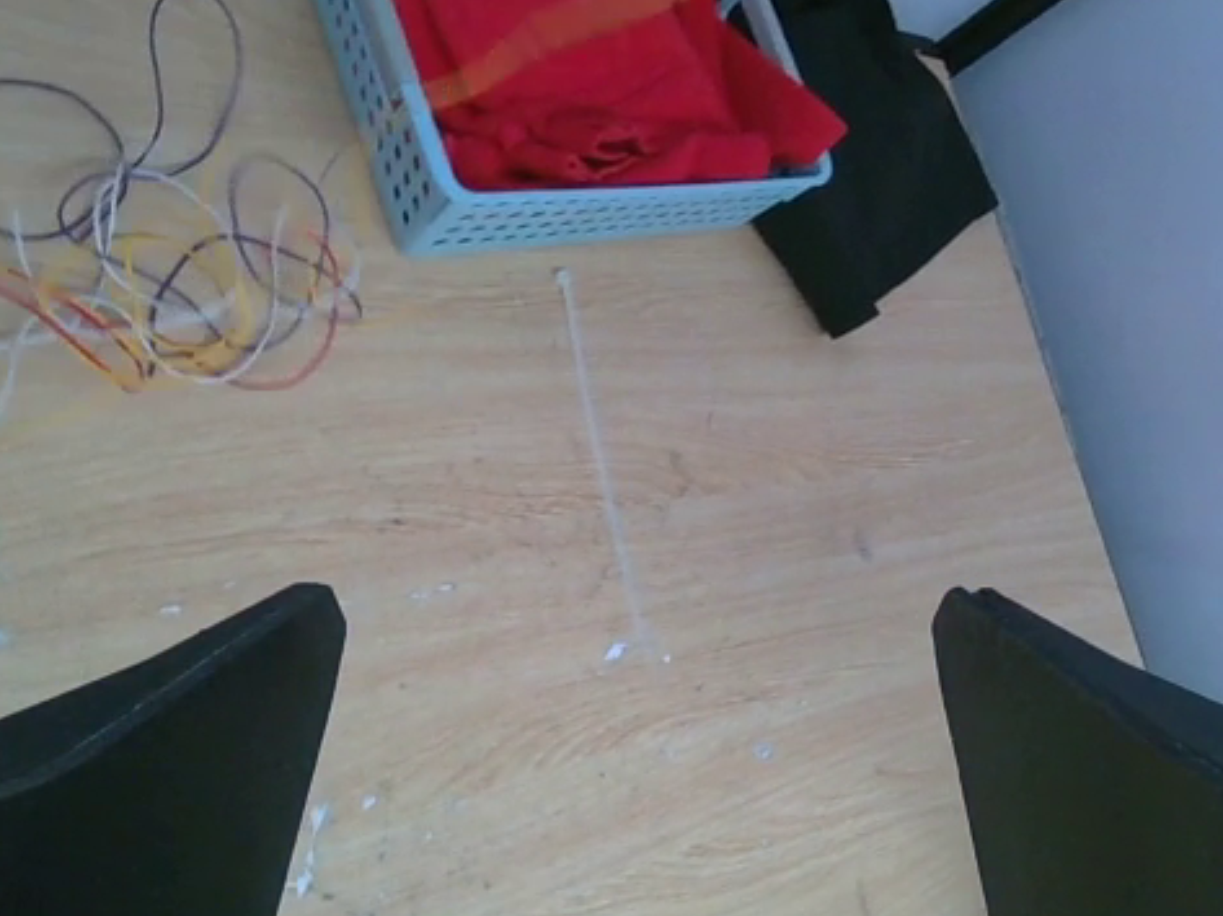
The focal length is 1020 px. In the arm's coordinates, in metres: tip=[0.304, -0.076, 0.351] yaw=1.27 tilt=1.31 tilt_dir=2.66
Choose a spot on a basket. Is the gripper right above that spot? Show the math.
Basket: pixel (435, 216)
Where the gripper would land: (155, 799)
Error right in the image ~ 0.077 m
Error up in the image ~ 0.282 m
Image right, in the arm's axes = (cos(yaw), sin(yaw)) = (cos(1.27), sin(1.27)) = (0.296, 0.955)
Image up, in the arm's axes = (-sin(yaw), cos(yaw)) = (-0.955, 0.296)
Move = error right * image right + error up * image up = 0.077 * (0.296, 0.955) + 0.282 * (-0.955, 0.296) = (-0.247, 0.157) m
New position = tip + move = (0.304, -0.076) + (-0.247, 0.157) = (0.057, 0.081) m
Distance to move = sqrt((-0.247)**2 + 0.157**2) = 0.293 m
Lined up (within 0.02 m)? 0.293 >= 0.02, so no
